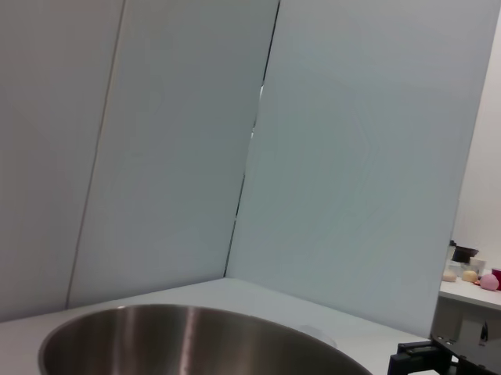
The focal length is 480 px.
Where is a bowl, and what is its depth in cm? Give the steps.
Position in the image: (143, 339)
Edge pixels: (45, 339), (315, 339)
Span in the image = 315 - 45 = 270 px
Physical span ≈ 19.8 cm
Depth = focal length * physical span / span in the image = 480 * 19.8 / 270 = 35.2 cm
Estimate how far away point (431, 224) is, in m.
0.806
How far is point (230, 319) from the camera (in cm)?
40.2
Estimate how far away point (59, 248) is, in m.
0.584
